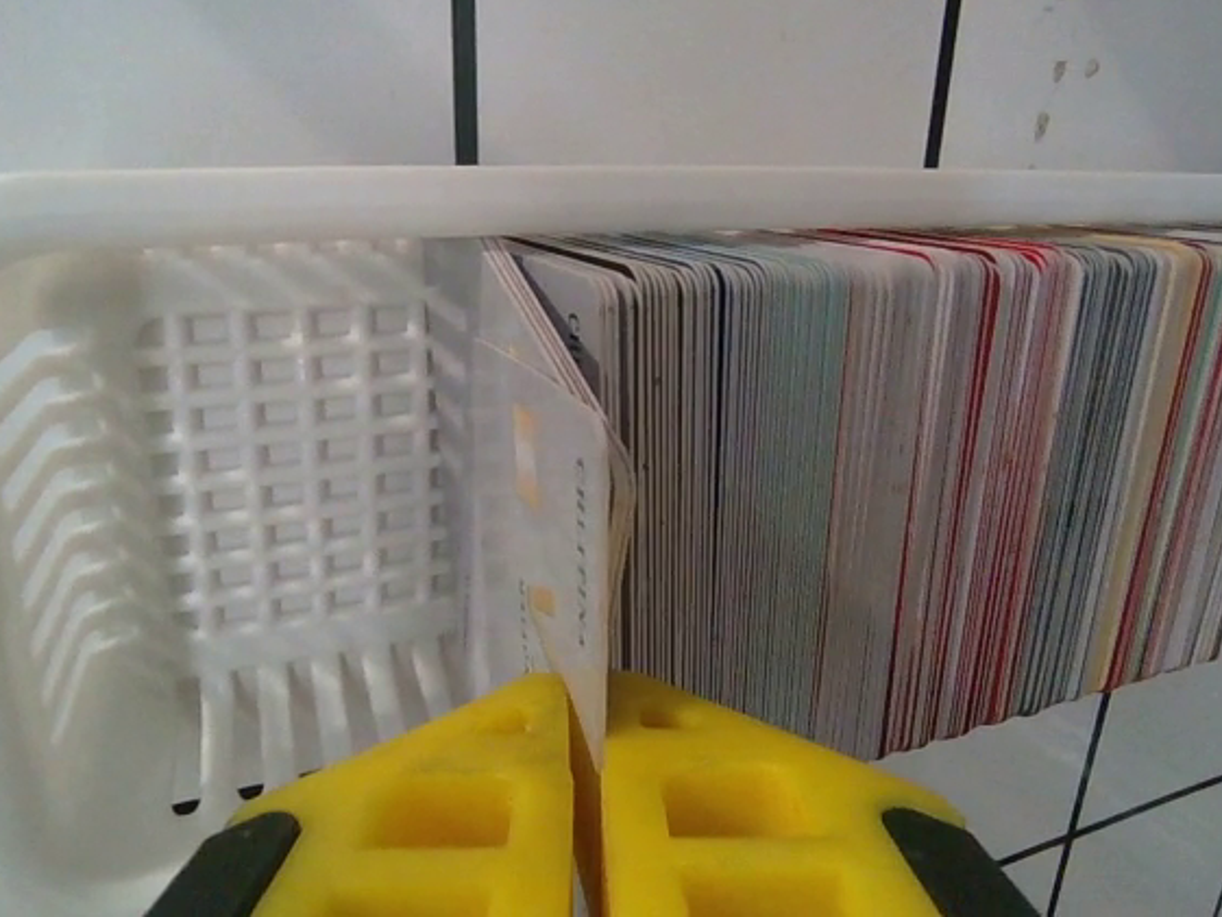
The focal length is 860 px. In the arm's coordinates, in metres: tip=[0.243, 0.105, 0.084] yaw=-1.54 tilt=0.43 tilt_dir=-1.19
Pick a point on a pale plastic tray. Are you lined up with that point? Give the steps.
Pale plastic tray: at (164, 552)
Where the gripper would land: (502, 603)
Gap right in the image ≈ -0.044 m
Gap up in the image ≈ -0.005 m, after correcting for the viewing angle (in raw pixels, the point is above the landing spot)
Image right, in the arm's axes = (cos(yaw), sin(yaw)) = (cos(-1.54), sin(-1.54)) = (0.031, -1.000)
Image up, in the arm's axes = (-sin(yaw), cos(yaw)) = (1.000, 0.031)
Move = gap right * image right + gap up * image up = -0.044 * (0.031, -1.000) + (-0.005) * (1.000, 0.031) = (-0.006, 0.044) m
Goal = tip + move = (0.243, 0.105) + (-0.006, 0.044) = (0.237, 0.149) m
Length of the move = sqrt((-0.006)^2 + 0.044^2) = 0.044 m
Lined up (within 0.02 m)? 0.044 >= 0.02, so no
